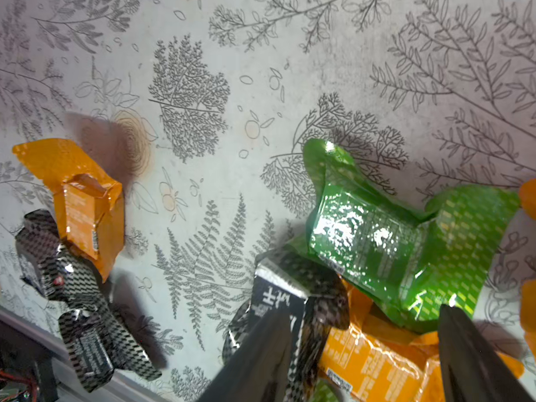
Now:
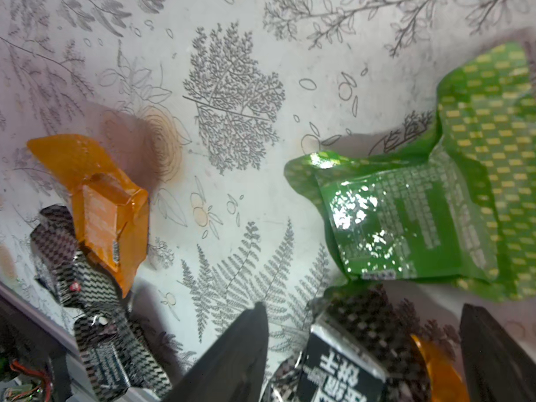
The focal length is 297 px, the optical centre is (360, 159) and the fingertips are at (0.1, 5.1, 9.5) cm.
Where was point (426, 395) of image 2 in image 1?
[340, 309]
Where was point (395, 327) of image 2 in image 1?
[322, 265]
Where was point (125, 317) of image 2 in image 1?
[106, 303]
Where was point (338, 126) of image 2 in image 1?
[271, 111]
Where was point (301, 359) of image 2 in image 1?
[251, 301]
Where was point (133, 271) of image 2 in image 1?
[111, 260]
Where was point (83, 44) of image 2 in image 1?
[60, 62]
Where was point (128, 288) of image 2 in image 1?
[108, 275]
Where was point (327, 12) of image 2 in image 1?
[256, 22]
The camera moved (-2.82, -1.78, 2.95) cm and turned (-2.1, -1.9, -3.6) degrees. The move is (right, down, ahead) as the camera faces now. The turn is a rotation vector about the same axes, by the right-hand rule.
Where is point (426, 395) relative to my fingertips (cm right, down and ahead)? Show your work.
Match in image 1: (340, 309)
Lens distortion: small
Without the rotation = (340, 309) rotated by (2.1, 1.9, 3.6) degrees = (341, 294)
Disparity in y = 294 - 395 = -101 px
Pixels from centre = 294 - 159 = 135 px
Depth = (focal length · move down - pixels from centre · move ahead) / disparity = (297 · (-1.78) - 135 · 2.95) / (-101) = (-528.66 - 398.25) / (-101) = -926.91 / (-101) = 9.2 cm
Right of the camera ≈ 2.0 cm
Down from the camera ≈ 6.8 cm
From the fingertips = (right, down, depth) - fingertips = (2.0, 6.8, 9.2) - (0.1, 5.1, 9.5) = (1.9, 1.7, -0.3) cm
If I closed now, would that point be between the fingertips? maybe
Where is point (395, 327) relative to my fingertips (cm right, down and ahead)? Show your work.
Match in image 1: (322, 265)
Lens distortion: small
Without the rotation = (322, 265) rotated by (2.1, 1.9, 3.6) degrees = (326, 250)
Disparity in y = 250 - 327 = -77 px
Pixels from centre = 250 - 159 = 91 px
Depth = (focal length · move down - pixels from centre · move ahead) / disparity = (297 · (-1.78) - 91 · 2.95) / (-77) = (-528.66 - 268.45) / (-77) = -797.11 / (-77) = 10.4 cm
Right of the camera ≈ 1.2 cm
Down from the camera ≈ 5.5 cm
From the fingertips = (right, down, depth) - fingertips = (1.2, 5.5, 10.4) - (0.1, 5.1, 9.5) = (1.1, 0.4, 0.9) cm
If I closed now, would that point be between the fingertips? maybe
